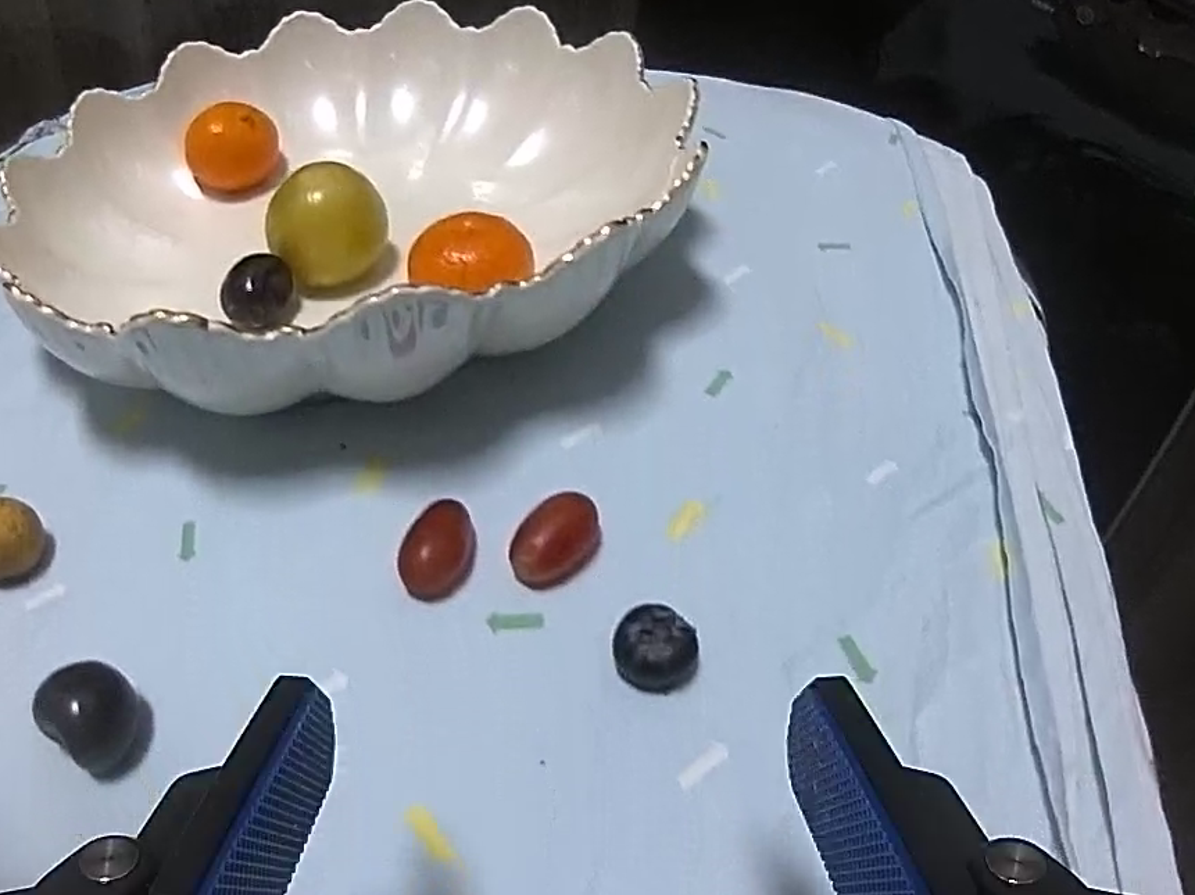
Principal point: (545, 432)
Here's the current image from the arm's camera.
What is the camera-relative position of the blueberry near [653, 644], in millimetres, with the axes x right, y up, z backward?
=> (23, -43, -204)
